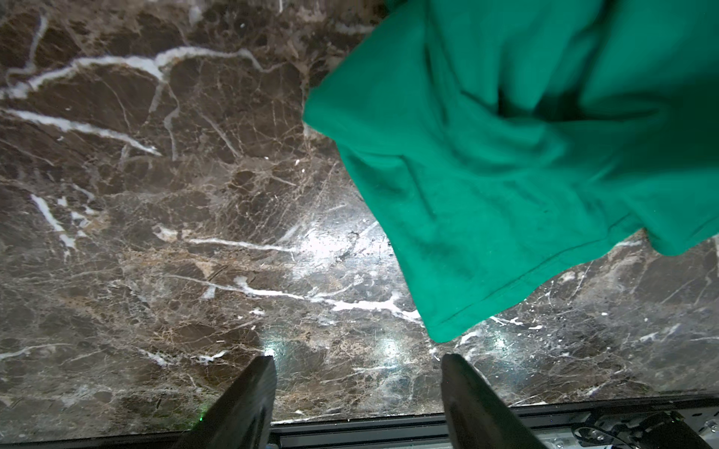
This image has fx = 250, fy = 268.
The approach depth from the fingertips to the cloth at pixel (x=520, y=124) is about 10.2 centimetres.
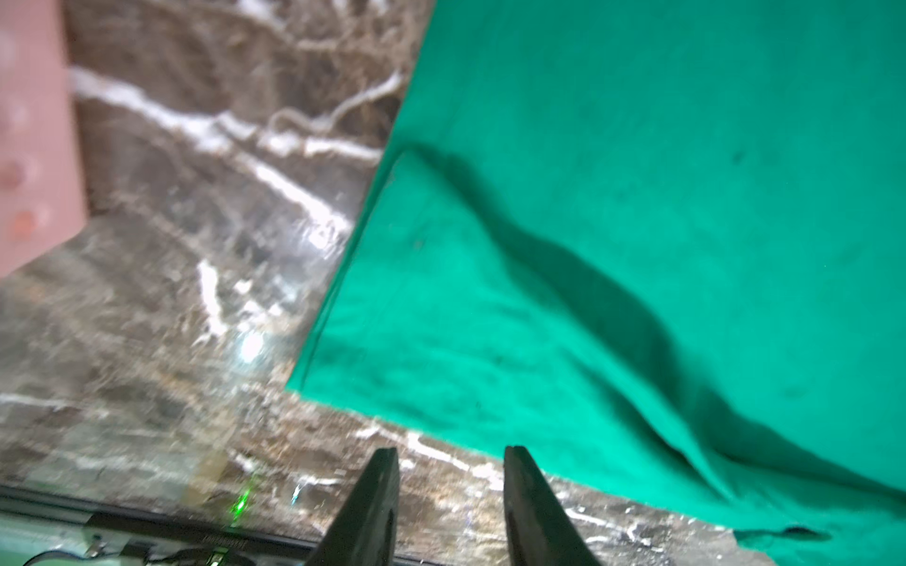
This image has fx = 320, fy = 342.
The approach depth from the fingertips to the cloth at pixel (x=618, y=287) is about 5.4 centimetres.
